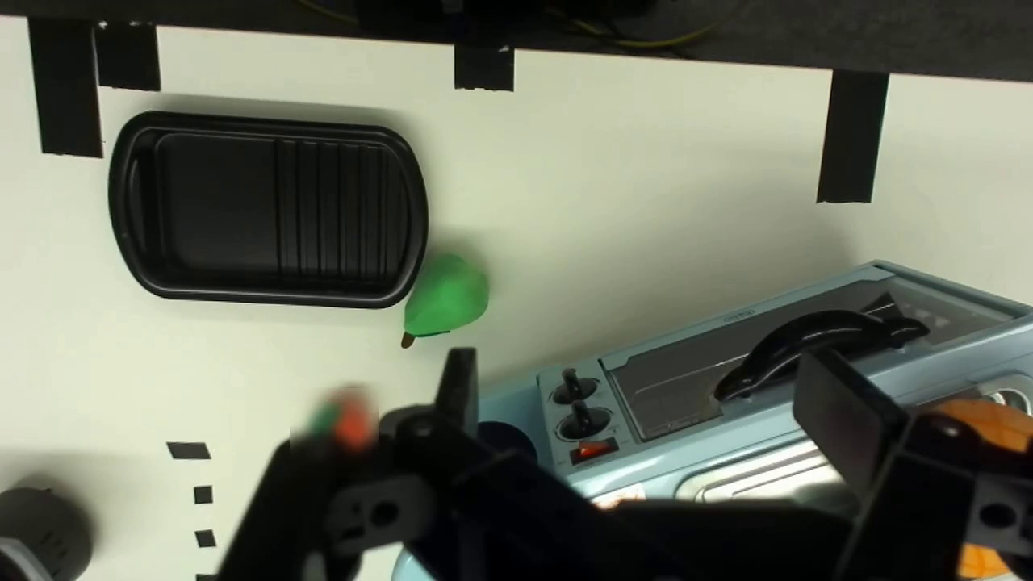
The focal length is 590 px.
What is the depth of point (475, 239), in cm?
53.1
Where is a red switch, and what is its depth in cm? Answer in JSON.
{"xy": [592, 449], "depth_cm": 38.0}
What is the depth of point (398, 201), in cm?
51.1
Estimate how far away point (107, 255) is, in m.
0.526
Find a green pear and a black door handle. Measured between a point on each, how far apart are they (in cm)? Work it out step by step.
Green pear: pixel (447, 299), depth ≈ 48.8 cm
Black door handle: pixel (816, 325), depth ≈ 37.0 cm
Offset in the image plane ≈ 24.5 cm
Depth offset = 48.8 − 37.0 = 11.8 cm
Distance = √(offset in the image plane² + depth offset²) = √(24.5² + 11.8²) = 27.2 cm
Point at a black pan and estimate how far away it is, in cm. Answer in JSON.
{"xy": [219, 206], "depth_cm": 51.0}
